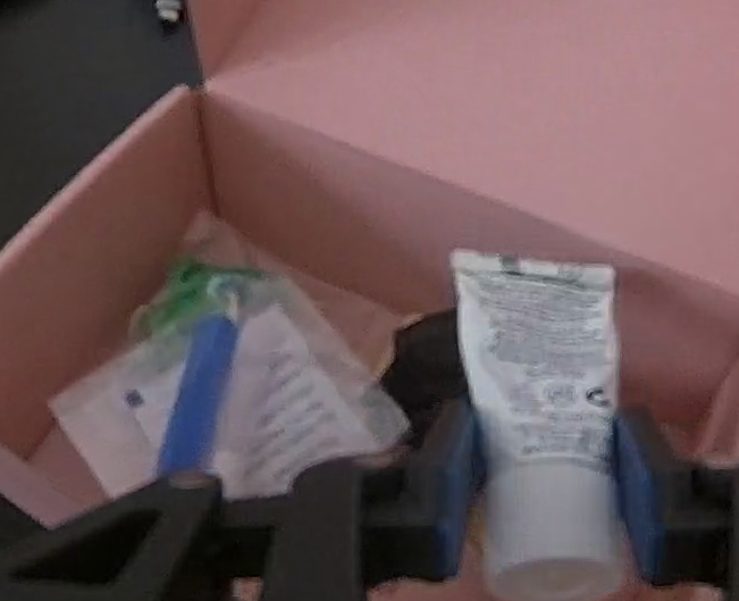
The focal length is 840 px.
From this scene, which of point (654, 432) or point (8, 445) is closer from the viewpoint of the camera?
point (654, 432)

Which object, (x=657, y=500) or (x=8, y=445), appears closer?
(x=657, y=500)

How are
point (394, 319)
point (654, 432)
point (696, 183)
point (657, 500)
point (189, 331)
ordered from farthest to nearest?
point (394, 319) > point (189, 331) > point (696, 183) > point (654, 432) > point (657, 500)

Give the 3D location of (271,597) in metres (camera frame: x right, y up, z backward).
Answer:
(-0.010, -0.027, -0.073)

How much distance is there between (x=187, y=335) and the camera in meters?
0.222

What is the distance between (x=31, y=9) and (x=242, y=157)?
0.657 feet

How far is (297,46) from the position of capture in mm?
233

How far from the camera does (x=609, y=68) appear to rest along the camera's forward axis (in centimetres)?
21.4

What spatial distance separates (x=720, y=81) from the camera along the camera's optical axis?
0.207 meters

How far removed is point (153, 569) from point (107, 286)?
0.539 ft

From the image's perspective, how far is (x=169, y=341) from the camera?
0.729 ft

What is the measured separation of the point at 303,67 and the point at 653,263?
0.361 ft

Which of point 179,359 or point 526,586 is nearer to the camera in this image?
point 526,586

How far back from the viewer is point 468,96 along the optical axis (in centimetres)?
21.9

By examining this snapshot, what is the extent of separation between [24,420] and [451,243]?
0.126 metres

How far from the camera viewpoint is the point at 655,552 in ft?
0.304

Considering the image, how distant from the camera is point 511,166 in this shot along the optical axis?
21.2cm

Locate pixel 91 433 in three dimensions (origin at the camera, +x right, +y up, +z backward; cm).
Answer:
(-7.1, -3.4, -20.3)

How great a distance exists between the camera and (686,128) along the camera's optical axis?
0.206m

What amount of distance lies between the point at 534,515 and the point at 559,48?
14.3 cm

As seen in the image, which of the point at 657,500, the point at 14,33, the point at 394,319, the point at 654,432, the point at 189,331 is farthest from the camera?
the point at 14,33

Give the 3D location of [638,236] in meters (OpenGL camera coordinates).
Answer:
(0.066, 0.015, -0.201)
